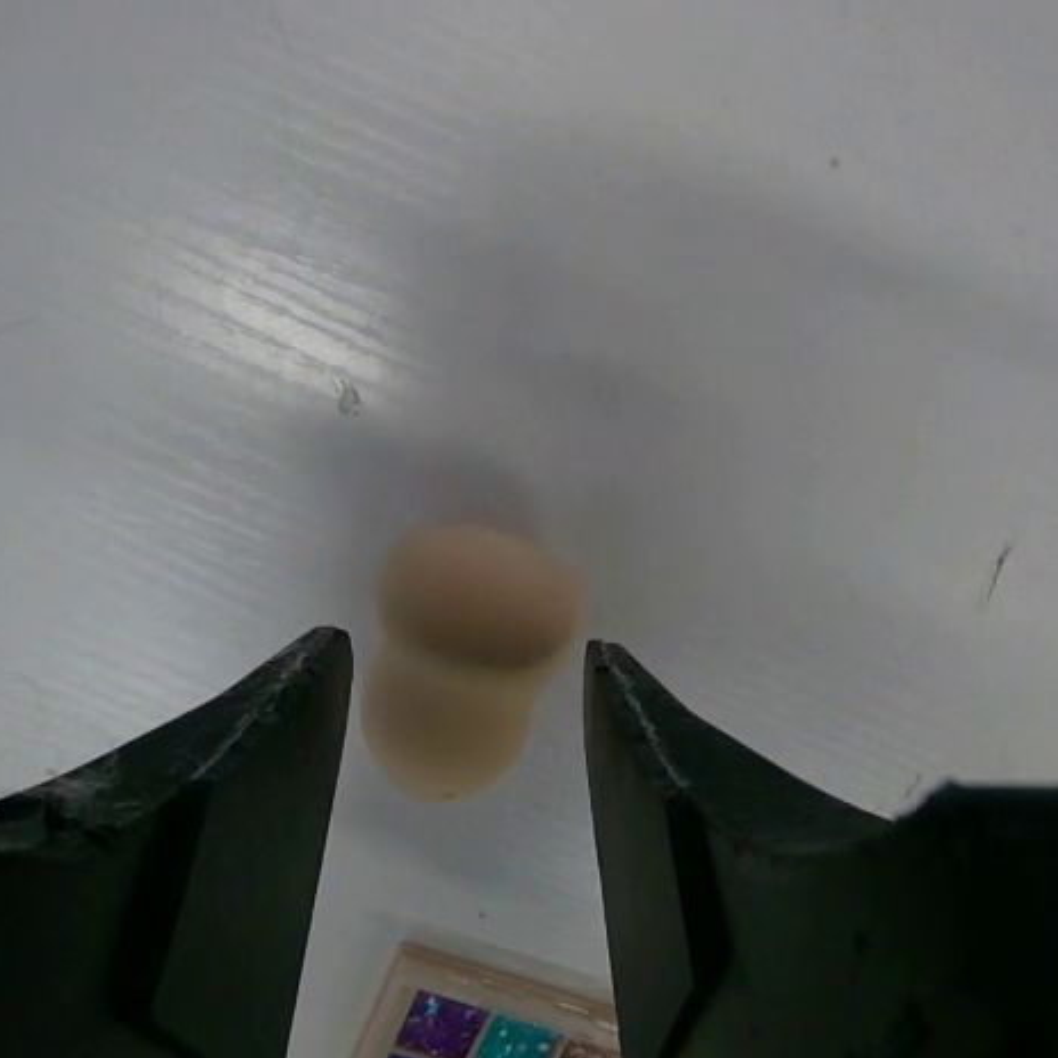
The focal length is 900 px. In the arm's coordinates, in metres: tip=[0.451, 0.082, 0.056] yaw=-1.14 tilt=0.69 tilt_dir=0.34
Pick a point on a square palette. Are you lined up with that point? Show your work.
Square palette: at (459, 1027)
Where the gripper would land if lowered vertically: (457, 617)
Error right in the picture ≈ 0.001 m
Error up in the picture ≈ -0.104 m
Picture right, in the arm's axes = (cos(yaw), sin(yaw)) = (cos(-1.14), sin(-1.14)) = (0.418, -0.909)
Picture up, in the arm's axes = (-sin(yaw), cos(yaw)) = (0.909, 0.418)
Move = error right × picture right + error up × picture up = 0.001 × (0.418, -0.909) + (-0.104) × (0.909, 0.418) = (-0.094, -0.044) m
New position = tip + move = (0.451, 0.082) + (-0.094, -0.044) = (0.357, 0.038) m
Length of the move = √((-0.094)² + (-0.044)²) = 0.104 m
Lined up (within 0.02 m)? 0.104 ≥ 0.02, so no
